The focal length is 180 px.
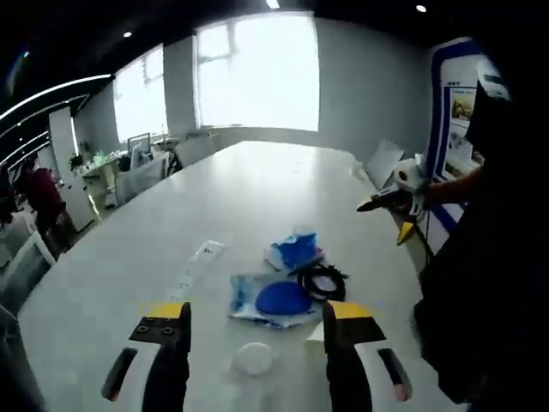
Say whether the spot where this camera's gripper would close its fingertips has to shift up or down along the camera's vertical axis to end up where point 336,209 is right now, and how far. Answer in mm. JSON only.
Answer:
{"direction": "up", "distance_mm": 79}

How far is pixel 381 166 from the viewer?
1.040 metres

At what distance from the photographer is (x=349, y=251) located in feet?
1.559

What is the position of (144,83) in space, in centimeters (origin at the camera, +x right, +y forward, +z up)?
(-227.4, 209.0, 248.0)

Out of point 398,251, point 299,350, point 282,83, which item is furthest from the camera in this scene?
point 282,83

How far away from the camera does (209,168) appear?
1102mm

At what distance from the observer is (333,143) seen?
1957 mm

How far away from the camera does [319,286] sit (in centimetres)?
36.1

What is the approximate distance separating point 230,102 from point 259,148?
1.251 m

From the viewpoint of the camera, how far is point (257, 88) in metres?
1.898

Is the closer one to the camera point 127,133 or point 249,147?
point 249,147

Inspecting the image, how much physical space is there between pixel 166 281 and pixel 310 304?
35.3 cm

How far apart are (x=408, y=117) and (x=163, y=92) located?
3635 millimetres

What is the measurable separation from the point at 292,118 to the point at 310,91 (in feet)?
1.400

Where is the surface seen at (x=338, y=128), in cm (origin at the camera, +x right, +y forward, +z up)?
(83.9, 184.4, 104.9)

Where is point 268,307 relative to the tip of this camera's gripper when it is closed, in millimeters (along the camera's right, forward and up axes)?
(4, 206, -128)

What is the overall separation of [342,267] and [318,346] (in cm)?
22.0

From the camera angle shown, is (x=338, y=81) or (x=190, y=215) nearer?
(x=190, y=215)

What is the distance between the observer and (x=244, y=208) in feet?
2.248

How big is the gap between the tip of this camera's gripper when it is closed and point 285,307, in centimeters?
24.5

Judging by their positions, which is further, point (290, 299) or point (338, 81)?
point (338, 81)

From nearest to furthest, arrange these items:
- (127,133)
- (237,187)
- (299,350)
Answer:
(299,350) → (237,187) → (127,133)

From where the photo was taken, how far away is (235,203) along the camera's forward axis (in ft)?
2.335

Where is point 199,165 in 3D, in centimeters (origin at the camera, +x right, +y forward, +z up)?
(-47.8, 118.9, 36.8)

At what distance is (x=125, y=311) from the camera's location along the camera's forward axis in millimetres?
308

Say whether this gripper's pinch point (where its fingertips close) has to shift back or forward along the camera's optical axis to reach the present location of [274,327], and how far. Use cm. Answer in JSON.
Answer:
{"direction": "forward", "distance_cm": 18.4}

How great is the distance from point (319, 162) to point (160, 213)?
990mm
